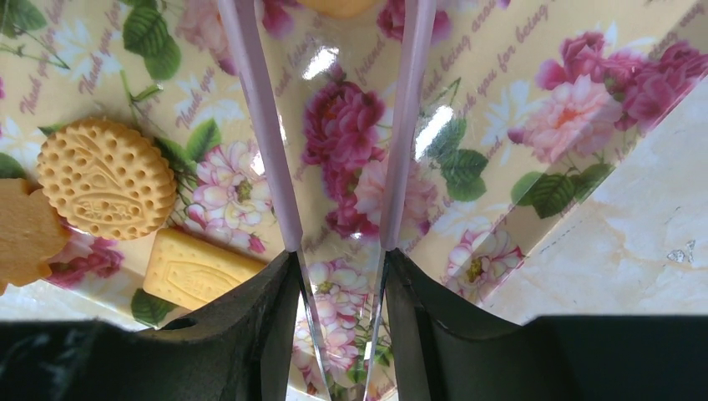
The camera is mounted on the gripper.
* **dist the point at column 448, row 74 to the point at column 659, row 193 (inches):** 4
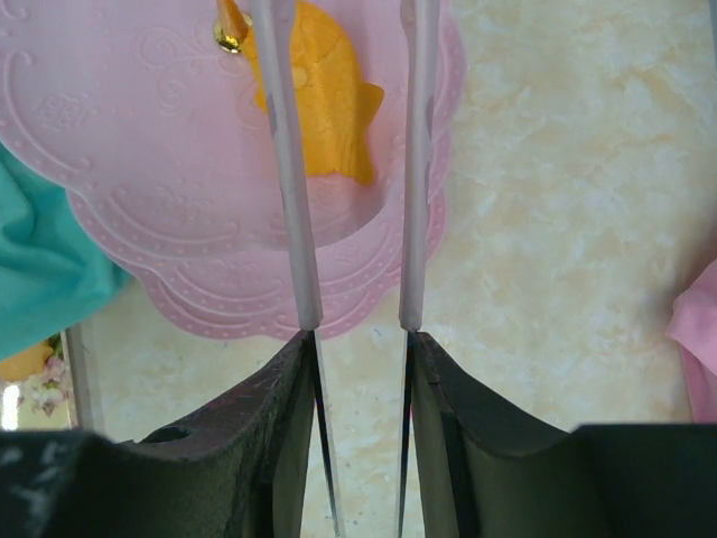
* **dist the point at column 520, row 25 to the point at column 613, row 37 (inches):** 3
